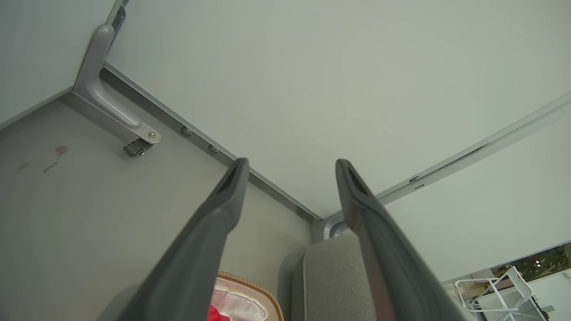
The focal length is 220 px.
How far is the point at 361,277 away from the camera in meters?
0.516

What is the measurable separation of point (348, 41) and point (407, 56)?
0.156 m

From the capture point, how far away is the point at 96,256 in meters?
0.395

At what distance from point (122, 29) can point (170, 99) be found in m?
0.192

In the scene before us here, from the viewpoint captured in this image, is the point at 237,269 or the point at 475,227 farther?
the point at 475,227

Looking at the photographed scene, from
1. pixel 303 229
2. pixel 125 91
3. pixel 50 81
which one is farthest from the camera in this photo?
pixel 303 229

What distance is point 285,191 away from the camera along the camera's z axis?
846mm

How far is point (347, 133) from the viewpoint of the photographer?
0.676 metres

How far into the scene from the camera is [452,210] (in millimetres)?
891

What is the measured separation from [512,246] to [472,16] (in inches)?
49.10

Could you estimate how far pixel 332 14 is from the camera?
0.475 metres

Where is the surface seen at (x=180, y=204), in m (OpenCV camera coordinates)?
(-0.288, 0.140, 0.584)

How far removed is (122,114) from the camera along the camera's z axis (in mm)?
497

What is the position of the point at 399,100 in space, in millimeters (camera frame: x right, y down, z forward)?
(319, -148, 603)

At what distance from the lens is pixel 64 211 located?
394 mm

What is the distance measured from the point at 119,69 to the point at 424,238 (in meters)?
1.358

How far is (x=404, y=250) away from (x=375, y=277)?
0.012 meters

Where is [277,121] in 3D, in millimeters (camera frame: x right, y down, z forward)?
(-25, -97, 650)

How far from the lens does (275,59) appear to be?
1.771 ft

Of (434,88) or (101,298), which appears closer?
(101,298)

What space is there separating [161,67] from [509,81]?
92.8 cm

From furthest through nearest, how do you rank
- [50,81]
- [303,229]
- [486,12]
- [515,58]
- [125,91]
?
[303,229] > [125,91] > [515,58] > [486,12] > [50,81]

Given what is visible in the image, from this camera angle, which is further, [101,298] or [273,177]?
[273,177]
